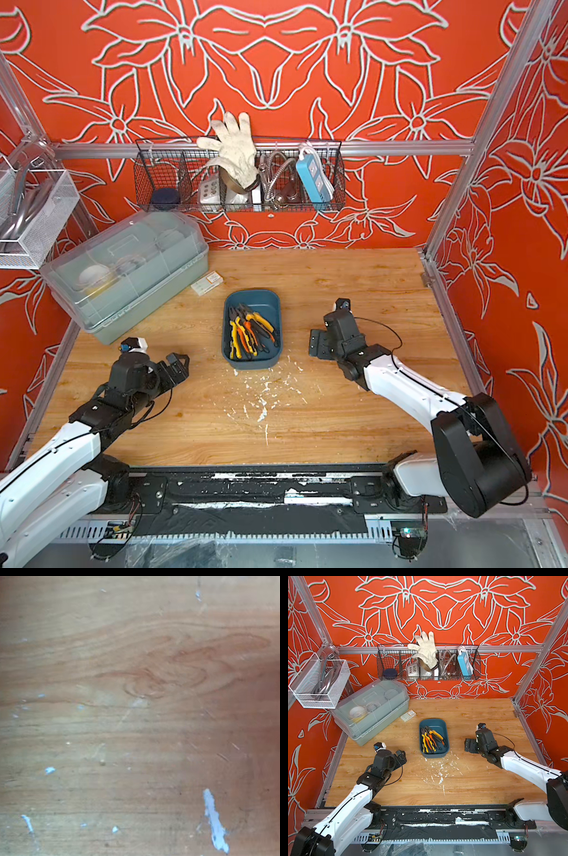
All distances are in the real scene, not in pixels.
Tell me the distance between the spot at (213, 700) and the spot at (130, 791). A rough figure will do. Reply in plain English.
The 3D distance between the spot at (213, 700) and the spot at (130, 791) comes to 6 centimeters.
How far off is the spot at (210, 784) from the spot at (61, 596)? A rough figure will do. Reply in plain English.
The spot at (61, 596) and the spot at (210, 784) sit about 14 centimeters from each other.
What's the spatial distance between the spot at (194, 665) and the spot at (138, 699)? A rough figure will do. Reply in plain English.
The spot at (194, 665) and the spot at (138, 699) sit about 3 centimeters from each other.
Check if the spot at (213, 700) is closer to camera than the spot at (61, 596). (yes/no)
Yes.
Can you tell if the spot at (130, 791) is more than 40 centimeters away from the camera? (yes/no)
No.
